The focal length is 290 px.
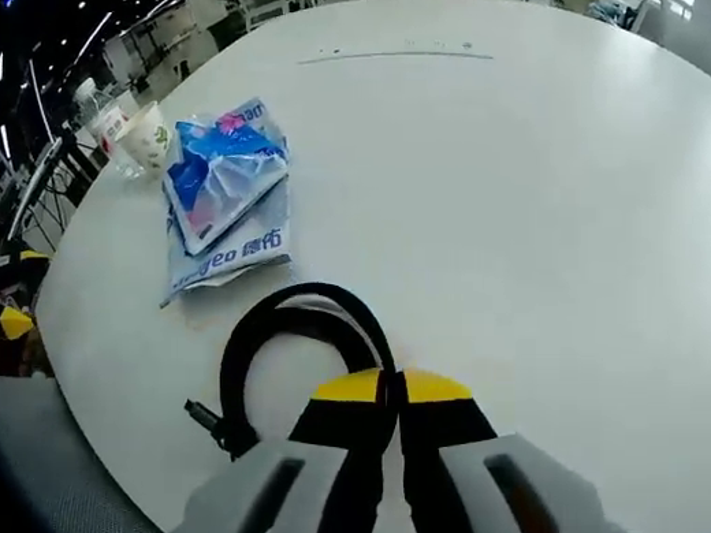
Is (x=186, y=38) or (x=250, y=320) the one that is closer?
(x=250, y=320)

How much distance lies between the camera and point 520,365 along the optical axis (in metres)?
0.12

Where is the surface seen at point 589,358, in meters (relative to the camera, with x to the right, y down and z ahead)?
(0.117, 0.051, 0.106)

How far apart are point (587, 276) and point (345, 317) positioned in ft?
0.46

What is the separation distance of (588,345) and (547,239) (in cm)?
6.8

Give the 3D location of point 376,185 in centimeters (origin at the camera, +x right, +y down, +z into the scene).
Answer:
(1.4, -5.6, 19.4)

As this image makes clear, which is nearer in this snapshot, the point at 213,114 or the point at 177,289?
the point at 177,289

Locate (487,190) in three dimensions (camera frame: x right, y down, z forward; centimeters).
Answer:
(8.6, -4.9, 17.0)

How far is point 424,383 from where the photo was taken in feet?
0.32

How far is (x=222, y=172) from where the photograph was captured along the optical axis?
169 mm

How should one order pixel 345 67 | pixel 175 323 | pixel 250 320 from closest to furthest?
pixel 250 320
pixel 175 323
pixel 345 67

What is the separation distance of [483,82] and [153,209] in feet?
1.26

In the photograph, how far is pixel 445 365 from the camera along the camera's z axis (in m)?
0.13

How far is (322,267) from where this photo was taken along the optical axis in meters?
0.17

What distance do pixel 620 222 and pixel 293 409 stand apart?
23.4 centimetres

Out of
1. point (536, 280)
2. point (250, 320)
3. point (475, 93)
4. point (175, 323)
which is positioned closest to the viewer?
point (536, 280)

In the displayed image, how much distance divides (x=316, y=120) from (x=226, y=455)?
0.28 metres

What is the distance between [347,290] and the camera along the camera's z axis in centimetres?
16.1

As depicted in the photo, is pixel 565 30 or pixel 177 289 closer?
pixel 177 289

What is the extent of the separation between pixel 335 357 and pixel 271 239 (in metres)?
0.08

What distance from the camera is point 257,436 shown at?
130mm

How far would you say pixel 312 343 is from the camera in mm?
151

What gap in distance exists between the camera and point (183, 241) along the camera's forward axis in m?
0.20
